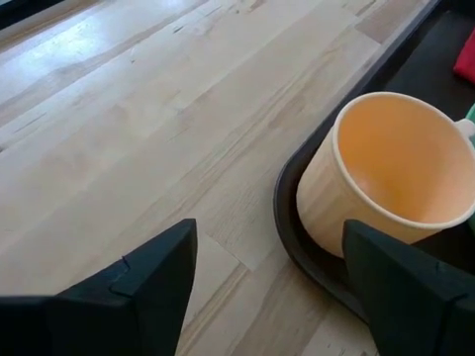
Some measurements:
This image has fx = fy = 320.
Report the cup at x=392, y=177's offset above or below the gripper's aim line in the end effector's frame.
Down 2.4 cm
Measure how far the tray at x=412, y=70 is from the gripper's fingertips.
~31.7 cm
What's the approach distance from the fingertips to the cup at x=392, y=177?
~12.9 cm
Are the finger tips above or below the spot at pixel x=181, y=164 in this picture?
Below
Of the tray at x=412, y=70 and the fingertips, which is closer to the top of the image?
The tray at x=412, y=70
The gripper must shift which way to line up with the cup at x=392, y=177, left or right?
Right
